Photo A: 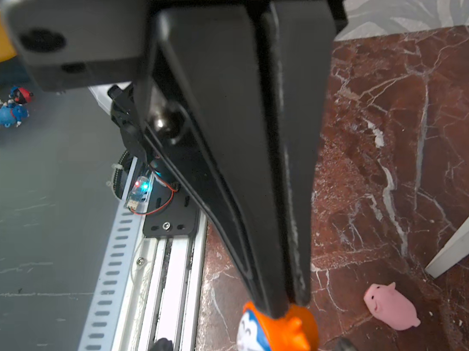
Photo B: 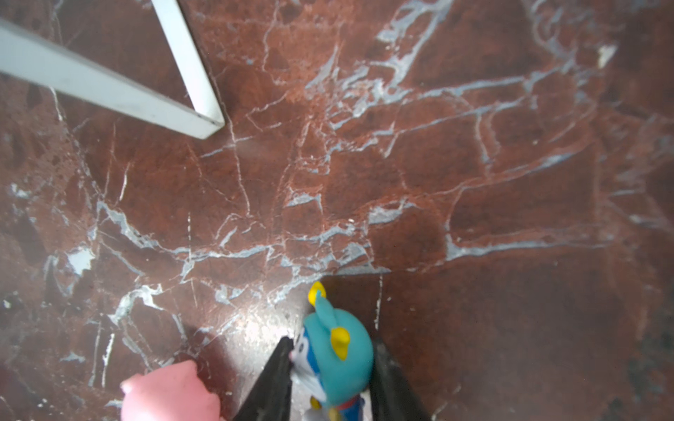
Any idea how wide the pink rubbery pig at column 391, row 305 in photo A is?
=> 3.3 cm
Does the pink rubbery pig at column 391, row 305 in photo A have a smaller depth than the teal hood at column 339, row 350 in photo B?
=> no
